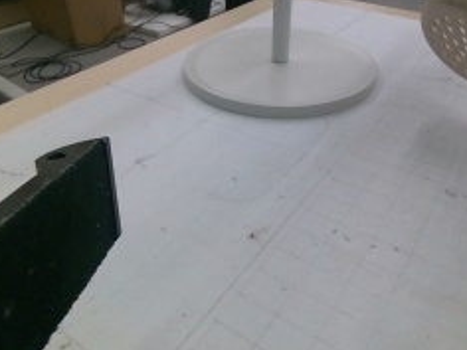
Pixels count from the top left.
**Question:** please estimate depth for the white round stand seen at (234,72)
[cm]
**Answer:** 45.1

